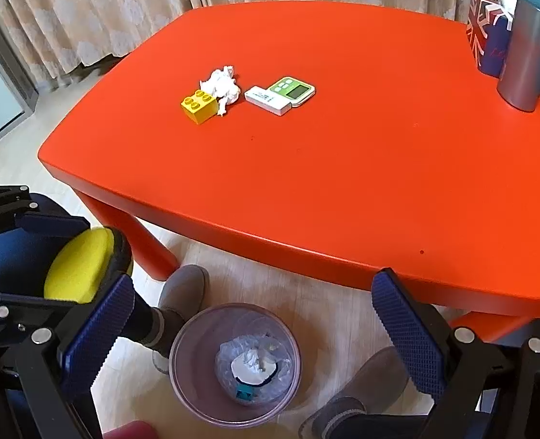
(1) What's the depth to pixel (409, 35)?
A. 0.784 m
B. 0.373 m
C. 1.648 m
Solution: B. 0.373 m
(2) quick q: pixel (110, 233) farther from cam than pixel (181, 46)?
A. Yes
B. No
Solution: B. No
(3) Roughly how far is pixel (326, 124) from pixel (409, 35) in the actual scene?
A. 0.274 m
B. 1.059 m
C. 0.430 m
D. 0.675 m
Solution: A. 0.274 m
